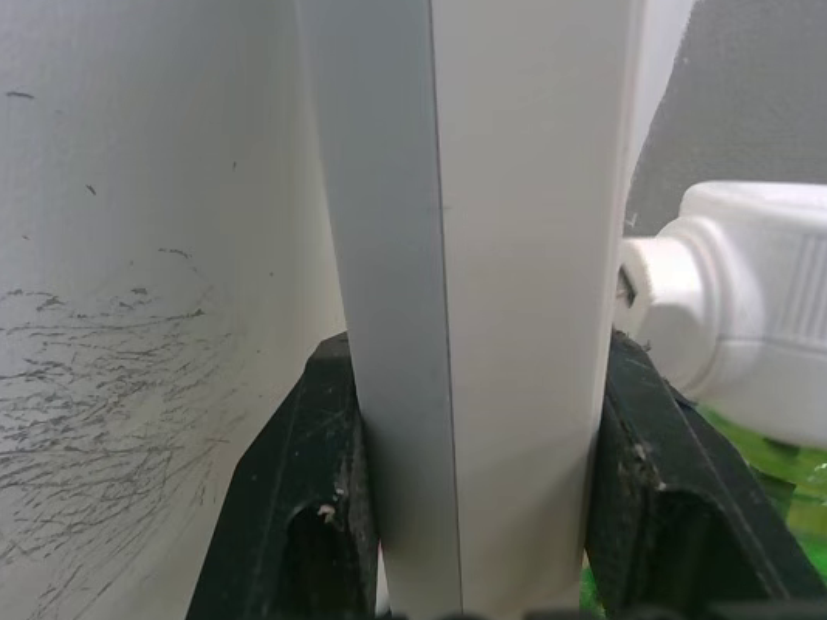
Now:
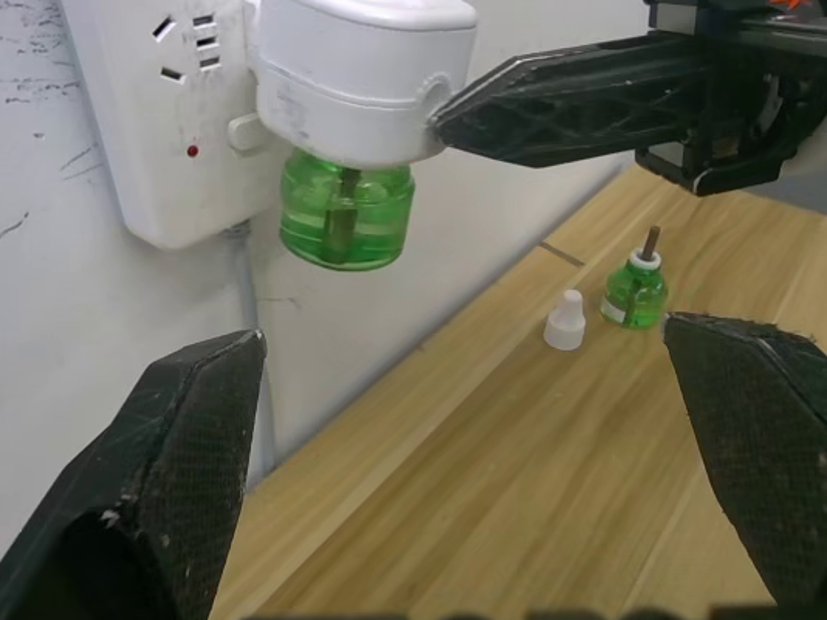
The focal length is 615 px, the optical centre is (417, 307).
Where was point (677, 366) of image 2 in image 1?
on the gripper
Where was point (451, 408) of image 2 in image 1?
out of view
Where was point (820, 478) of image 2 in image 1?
on the gripper
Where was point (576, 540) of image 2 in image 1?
out of view
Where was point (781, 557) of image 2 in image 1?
on the gripper
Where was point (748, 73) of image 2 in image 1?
out of view
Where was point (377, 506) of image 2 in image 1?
out of view
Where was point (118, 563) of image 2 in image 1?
on the gripper
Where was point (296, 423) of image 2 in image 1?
out of view
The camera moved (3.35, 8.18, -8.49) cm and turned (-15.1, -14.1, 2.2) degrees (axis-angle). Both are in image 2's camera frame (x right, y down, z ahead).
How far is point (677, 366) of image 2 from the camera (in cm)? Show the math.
Match in image 1: it moves with the camera, so can't triangulate
Depth by eye: about 10.3 cm
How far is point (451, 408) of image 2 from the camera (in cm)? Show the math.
Match in image 1: out of view, so can't triangulate
Depth by eye: about 38.5 cm
